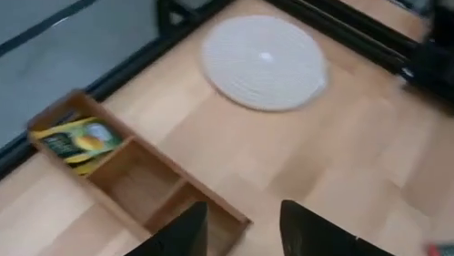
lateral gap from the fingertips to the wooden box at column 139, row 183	4.1 inches left.
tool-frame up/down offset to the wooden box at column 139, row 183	3.3 inches down.
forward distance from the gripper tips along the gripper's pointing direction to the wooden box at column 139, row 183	8.5 inches.
